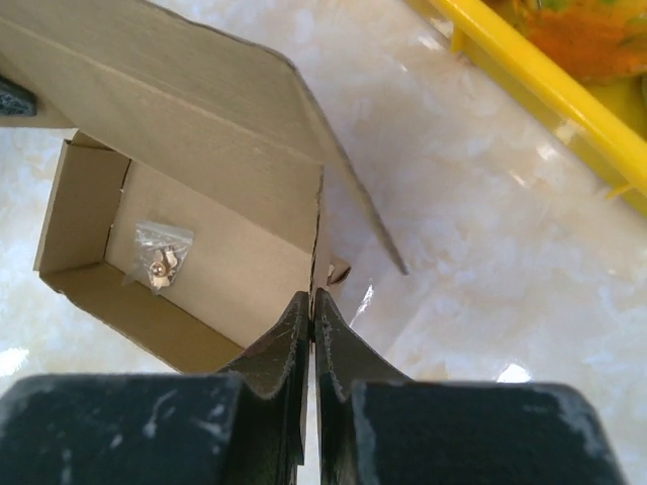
From the camera's viewpoint, is the spot at [585, 429] closer in than the spot at [464, 126]? Write 1 for yes and 0 for no.
Answer:
1
Depth-wise, how much farther is the spot at [512, 247] than the spot at [303, 336]? (Unit: centimetres) Roughly is fine.
Answer:
14 centimetres
Estimate the camera's range to the spot at [385, 285]. (Unit: centimetres) Roughly is fine.
Answer:
26 centimetres
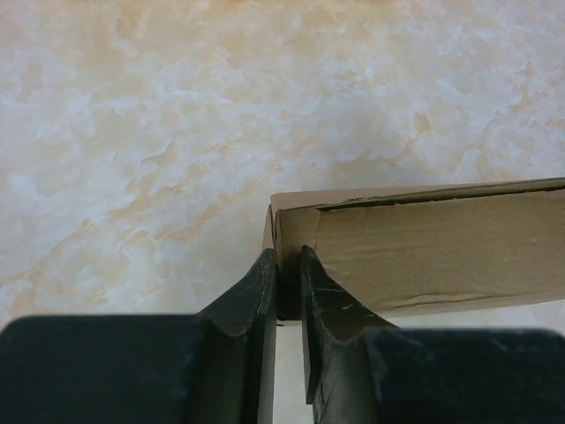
From the camera's viewpoint, is the spot at [126, 212] closer in than the spot at [487, 33]? Write 1 for yes and 0 for no.
Answer:
1
Estimate the camera's range to the spot at [364, 248]. (Unit: centimetres) Roughly is fine.
Answer:
14 centimetres
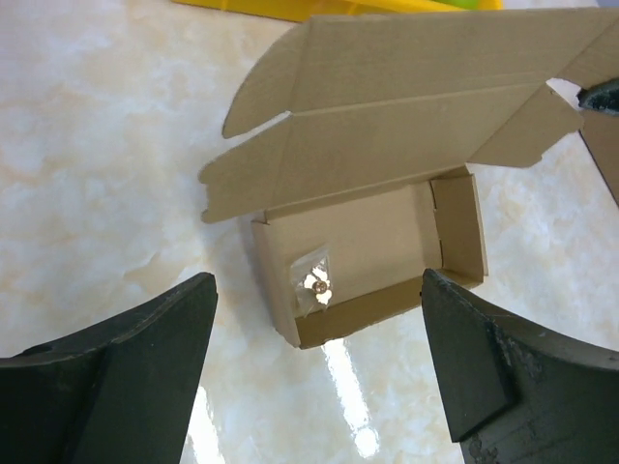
From the camera's viewpoint, is the spot at [338, 75] closer in than the spot at [67, 202]? Write 1 for yes and 0 for no.
Answer:
1
Estimate the camera's range to the spot at [335, 218]. (Unit: centimetres) Roughly is fine.
Answer:
33 centimetres
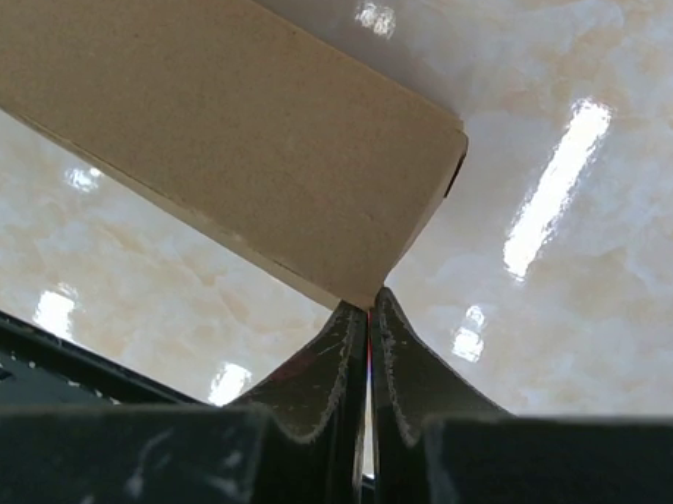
From the camera's viewpoint, is the spot at [197, 216] closer in than the spot at [631, 37]? Write 1 for yes and 0 for no.
Answer:
1
Estimate the camera's range to the spot at [601, 267]. (Unit: centimetres) Roughly is fine.
Answer:
24 centimetres
